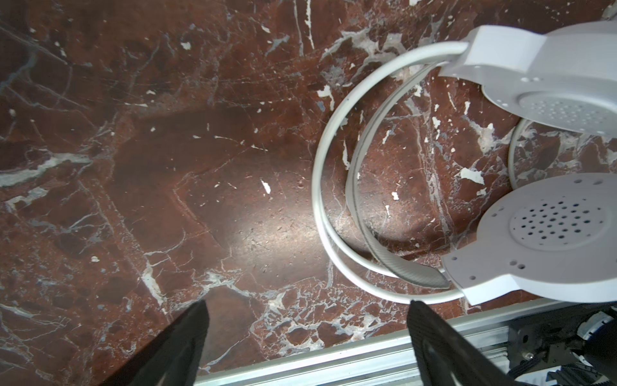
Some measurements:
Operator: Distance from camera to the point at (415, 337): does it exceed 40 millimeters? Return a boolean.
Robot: true
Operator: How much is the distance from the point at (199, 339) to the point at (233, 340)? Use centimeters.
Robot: approx. 17.0 centimeters
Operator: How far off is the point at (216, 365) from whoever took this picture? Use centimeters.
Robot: approx. 23.3 centimeters
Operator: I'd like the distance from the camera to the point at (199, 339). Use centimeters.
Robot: approx. 8.6 centimeters
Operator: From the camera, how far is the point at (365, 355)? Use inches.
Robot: approx. 9.7 inches
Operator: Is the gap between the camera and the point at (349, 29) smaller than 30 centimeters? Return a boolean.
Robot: true
